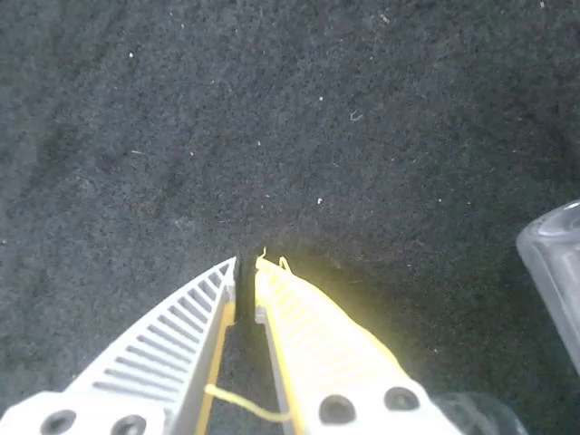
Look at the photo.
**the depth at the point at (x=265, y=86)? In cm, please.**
13.3 centimetres

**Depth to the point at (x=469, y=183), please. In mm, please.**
131 millimetres

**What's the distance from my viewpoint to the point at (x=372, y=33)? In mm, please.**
132 millimetres

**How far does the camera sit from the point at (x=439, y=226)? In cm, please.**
13.1 centimetres

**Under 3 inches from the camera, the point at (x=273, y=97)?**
no

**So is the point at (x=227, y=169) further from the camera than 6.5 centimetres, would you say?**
yes

